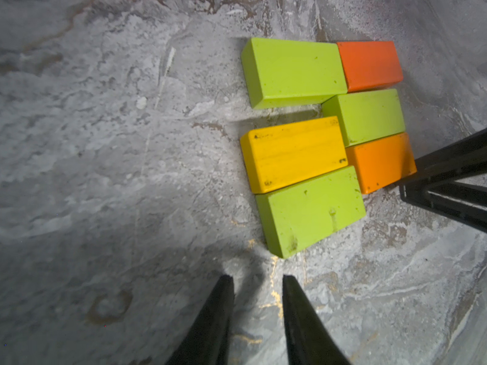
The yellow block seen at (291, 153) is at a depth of 0.101 m.
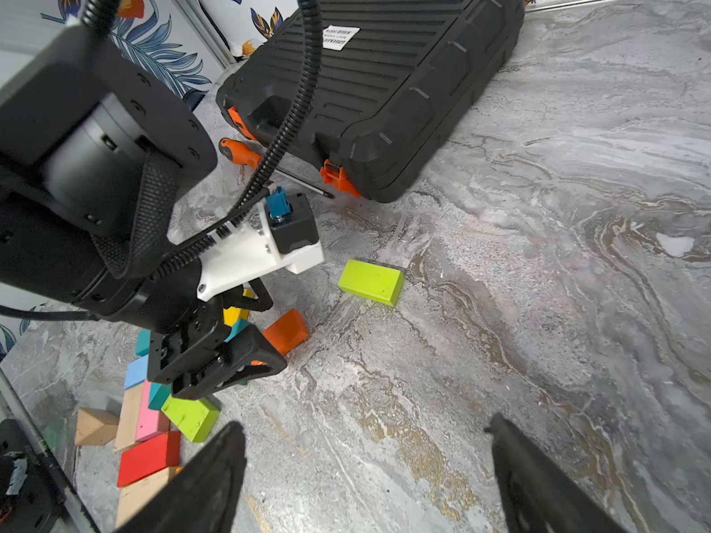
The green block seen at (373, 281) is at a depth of 0.292 m.
